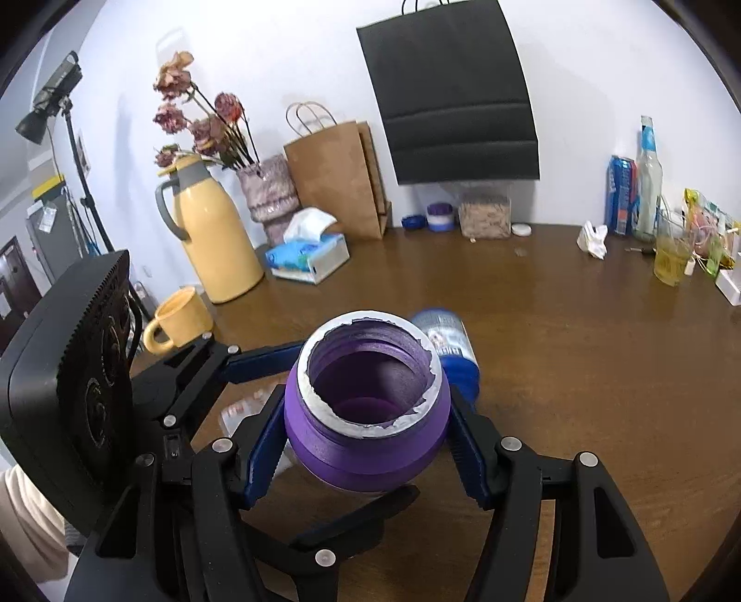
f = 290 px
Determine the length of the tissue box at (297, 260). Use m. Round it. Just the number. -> 0.16
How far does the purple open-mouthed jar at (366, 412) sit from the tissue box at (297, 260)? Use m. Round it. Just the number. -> 0.40
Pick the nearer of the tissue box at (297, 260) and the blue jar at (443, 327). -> blue jar
